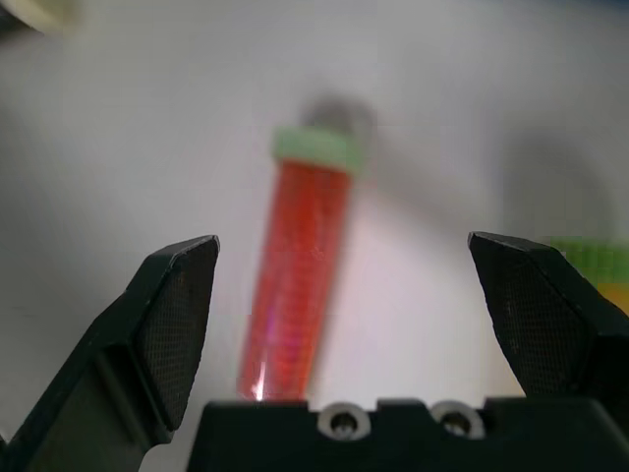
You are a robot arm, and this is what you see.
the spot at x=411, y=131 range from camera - 15.2 cm
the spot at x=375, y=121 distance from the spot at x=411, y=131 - 1.4 cm
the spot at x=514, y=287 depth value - 8.3 cm
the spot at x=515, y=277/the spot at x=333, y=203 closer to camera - The spot at x=515, y=277
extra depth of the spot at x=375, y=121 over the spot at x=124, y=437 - 9.1 cm
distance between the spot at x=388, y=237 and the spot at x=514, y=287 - 7.2 cm
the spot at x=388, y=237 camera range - 15.3 cm
